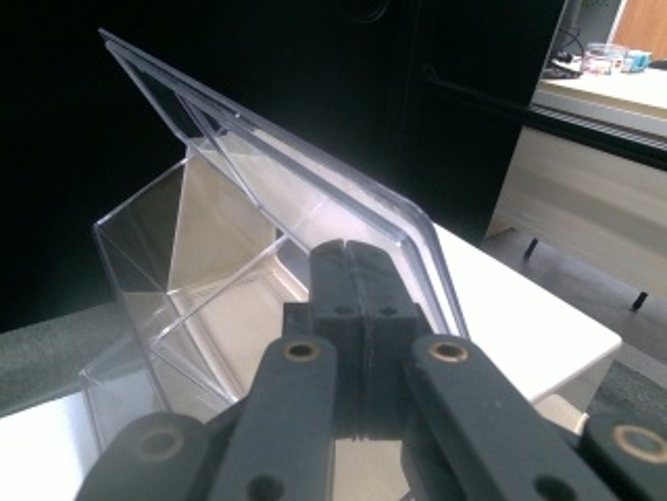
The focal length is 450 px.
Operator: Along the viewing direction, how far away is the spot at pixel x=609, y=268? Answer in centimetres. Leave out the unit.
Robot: 142.0
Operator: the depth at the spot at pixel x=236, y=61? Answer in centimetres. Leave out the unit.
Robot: 106.7
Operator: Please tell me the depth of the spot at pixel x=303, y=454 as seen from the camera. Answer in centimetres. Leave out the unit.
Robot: 5.3
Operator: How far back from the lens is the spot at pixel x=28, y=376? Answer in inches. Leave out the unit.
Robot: 46.9
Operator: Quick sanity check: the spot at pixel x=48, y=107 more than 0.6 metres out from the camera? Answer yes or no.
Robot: yes
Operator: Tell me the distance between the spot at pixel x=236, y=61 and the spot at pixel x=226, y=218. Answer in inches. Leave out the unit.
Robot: 33.1
